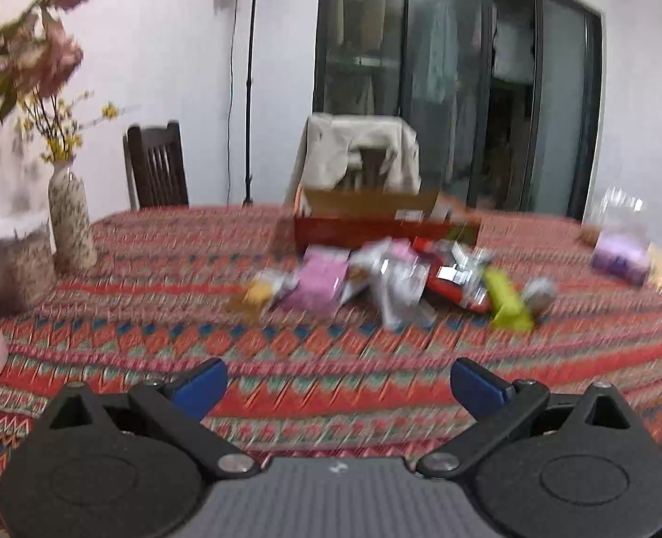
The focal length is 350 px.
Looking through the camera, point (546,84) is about 2.04 m away.
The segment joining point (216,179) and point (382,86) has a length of 1.23 m.
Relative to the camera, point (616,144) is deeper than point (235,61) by 0.37 m.
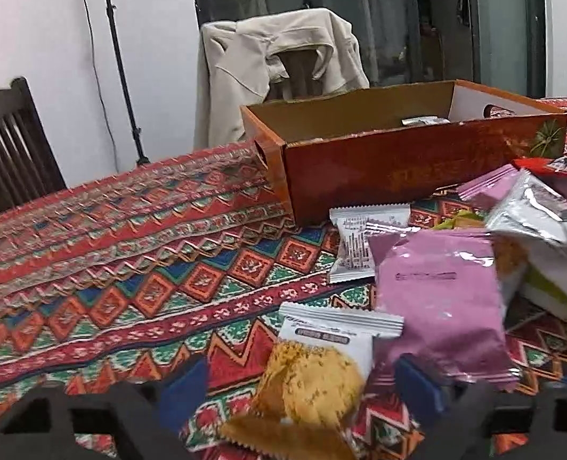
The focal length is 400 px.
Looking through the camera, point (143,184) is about 0.50 m away.
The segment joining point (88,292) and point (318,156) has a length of 0.21 m.
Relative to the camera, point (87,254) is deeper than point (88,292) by 0.06 m.
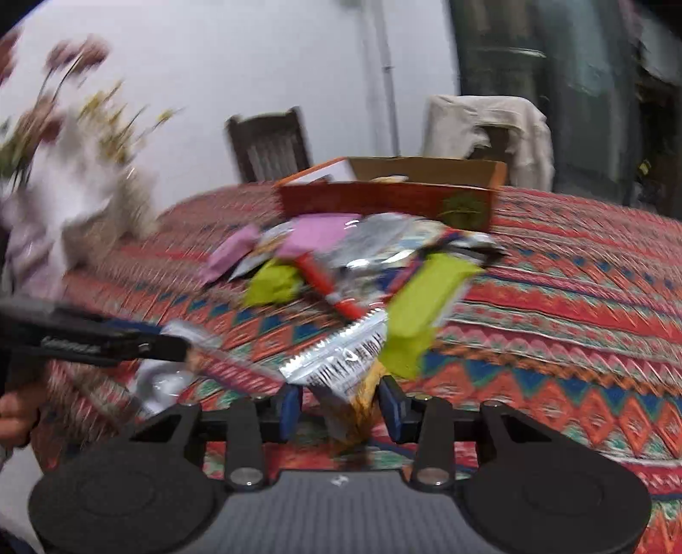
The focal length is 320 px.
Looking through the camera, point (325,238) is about 0.33 m away.
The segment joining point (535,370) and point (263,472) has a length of 0.20 m.
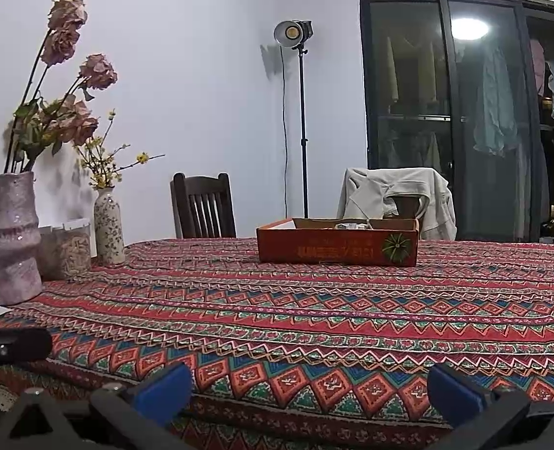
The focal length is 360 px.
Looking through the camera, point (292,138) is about 2.24 m away.
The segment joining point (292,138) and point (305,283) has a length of 1.77 m.
